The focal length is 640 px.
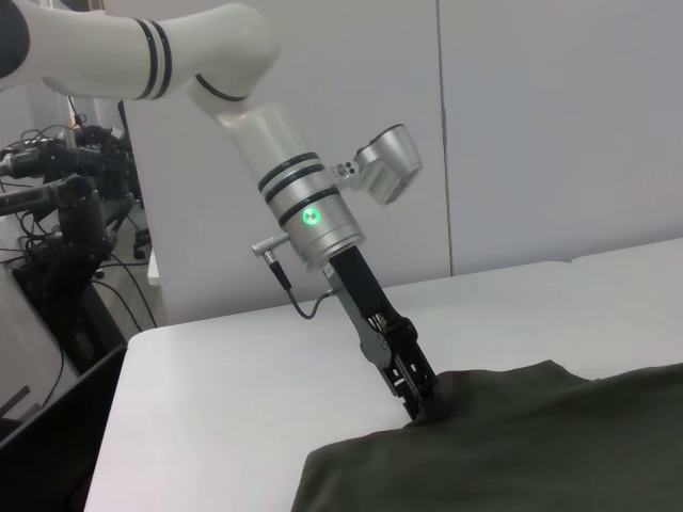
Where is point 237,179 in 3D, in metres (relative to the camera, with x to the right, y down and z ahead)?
(-0.141, -0.101, 0.825)

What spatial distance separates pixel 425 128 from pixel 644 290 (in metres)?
0.333

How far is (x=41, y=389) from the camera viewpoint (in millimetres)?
1712

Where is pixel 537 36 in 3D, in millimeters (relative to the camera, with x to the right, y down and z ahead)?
(243, -285, 837)

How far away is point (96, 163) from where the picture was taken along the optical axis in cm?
156.3

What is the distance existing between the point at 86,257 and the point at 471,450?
4.278 feet

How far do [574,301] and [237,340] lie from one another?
399 mm

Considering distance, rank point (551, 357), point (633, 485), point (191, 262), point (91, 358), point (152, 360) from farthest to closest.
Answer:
point (91, 358) > point (191, 262) > point (152, 360) > point (551, 357) > point (633, 485)

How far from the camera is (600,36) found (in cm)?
85.4

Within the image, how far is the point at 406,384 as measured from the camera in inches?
21.48

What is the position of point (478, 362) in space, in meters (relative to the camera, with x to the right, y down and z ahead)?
(0.129, 0.102, 0.642)

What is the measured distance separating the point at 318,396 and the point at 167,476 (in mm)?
156

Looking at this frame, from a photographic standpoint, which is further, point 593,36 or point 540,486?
point 593,36

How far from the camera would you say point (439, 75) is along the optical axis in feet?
2.717

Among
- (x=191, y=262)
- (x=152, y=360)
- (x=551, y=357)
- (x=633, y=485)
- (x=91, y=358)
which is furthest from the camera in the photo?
(x=91, y=358)

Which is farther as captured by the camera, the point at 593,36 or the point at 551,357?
the point at 593,36

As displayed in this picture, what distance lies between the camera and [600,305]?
29.32 inches

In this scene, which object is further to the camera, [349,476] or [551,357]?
[551,357]

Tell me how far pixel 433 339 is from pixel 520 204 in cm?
29.9

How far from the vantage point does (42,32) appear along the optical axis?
1.353 ft

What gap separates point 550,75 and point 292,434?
58.6cm

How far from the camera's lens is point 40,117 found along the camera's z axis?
10.859ft

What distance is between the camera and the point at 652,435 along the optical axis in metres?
0.491
